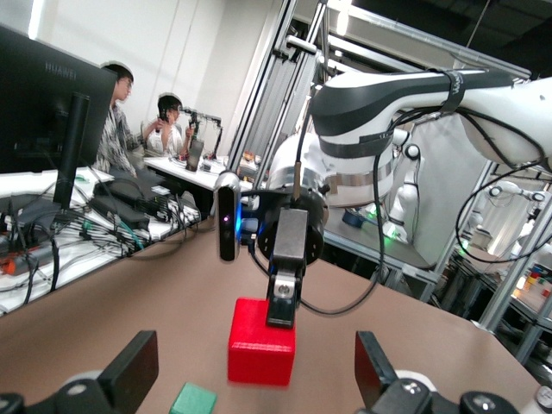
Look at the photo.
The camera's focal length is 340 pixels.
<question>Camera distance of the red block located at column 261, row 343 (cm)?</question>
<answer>29.2cm</answer>
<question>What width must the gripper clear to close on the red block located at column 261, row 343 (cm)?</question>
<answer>5.9cm</answer>
